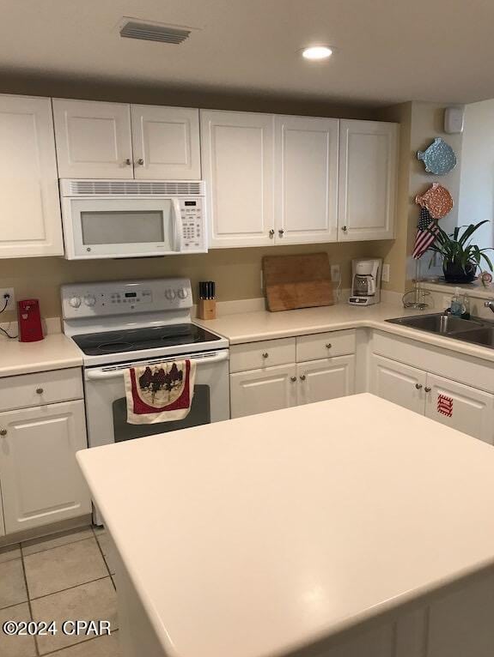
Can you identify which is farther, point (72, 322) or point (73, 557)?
point (72, 322)

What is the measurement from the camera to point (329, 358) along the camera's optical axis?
3.26m

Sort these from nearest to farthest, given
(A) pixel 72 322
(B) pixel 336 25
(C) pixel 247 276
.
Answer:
(B) pixel 336 25 < (A) pixel 72 322 < (C) pixel 247 276

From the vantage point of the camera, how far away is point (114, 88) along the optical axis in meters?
3.02

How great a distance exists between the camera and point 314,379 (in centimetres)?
323

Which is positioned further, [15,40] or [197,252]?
[197,252]

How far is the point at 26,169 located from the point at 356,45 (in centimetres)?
161

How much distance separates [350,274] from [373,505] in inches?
116

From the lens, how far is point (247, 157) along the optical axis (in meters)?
3.18

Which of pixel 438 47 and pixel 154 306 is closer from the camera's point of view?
pixel 438 47

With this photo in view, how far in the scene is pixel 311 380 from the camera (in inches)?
127

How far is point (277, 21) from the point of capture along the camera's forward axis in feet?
6.56

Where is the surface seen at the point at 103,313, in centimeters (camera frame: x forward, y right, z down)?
(312, -81, -8)

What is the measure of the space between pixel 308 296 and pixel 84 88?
1.84 metres

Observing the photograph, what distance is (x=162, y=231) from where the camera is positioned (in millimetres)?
2955

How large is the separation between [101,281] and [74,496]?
1.18 m

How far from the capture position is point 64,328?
3.05m

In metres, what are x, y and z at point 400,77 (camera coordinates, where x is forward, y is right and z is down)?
(2.88, 0.80, -1.30)

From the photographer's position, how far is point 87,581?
2425 millimetres

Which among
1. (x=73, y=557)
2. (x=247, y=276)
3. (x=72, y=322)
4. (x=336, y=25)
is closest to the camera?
(x=336, y=25)

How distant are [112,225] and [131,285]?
0.45 meters

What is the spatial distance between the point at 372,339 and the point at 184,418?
1250 mm

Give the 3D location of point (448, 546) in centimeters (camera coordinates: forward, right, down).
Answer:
(105, 38, 41)
